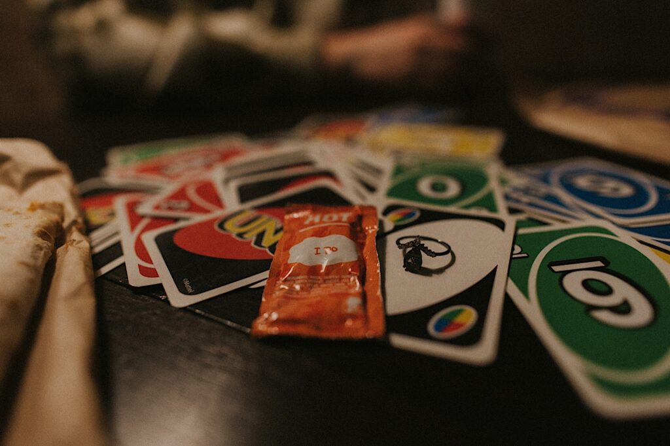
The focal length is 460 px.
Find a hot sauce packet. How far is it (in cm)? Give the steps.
Pixel: (324, 276)
Endpoints: (305, 335), (346, 206)
Size in pixels = √((346 − 305)² + (335 − 206)²) = 135 px
Actual size ≈ 4.4 cm
Distance from the camera = focal length × actual size ÷ size in pixels = 460 × 4.4 ÷ 135 = 15.0 cm
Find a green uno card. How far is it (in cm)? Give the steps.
Pixel: (163, 148)
Endpoints: (106, 159), (242, 135)
Size in pixels = √((242 − 106)² + (159 − 135)²) = 138 px
Actual size ≈ 8.8 cm
Distance from the camera = focal length × actual size ÷ size in pixels = 460 × 8.8 ÷ 138 = 29.3 cm
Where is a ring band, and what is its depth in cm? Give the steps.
Pixel: (423, 246)
Endpoints: (395, 240), (451, 250)
Size in pixels = √((451 − 395)² + (250 − 240)²) = 57 px
Actual size ≈ 2.0 cm
Distance from the camera = focal length × actual size ÷ size in pixels = 460 × 2.0 ÷ 57 = 16.1 cm
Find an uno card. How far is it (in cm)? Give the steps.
Pixel: (228, 246)
Endpoints: (161, 278), (338, 189)
Size in pixels = √((338 − 161)² + (278 − 189)²) = 198 px
Actual size ≈ 7.4 cm
Distance from the camera = focal length × actual size ÷ size in pixels = 460 × 7.4 ÷ 198 = 17.2 cm
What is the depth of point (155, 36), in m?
0.39
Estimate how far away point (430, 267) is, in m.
0.16
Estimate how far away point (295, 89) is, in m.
0.41
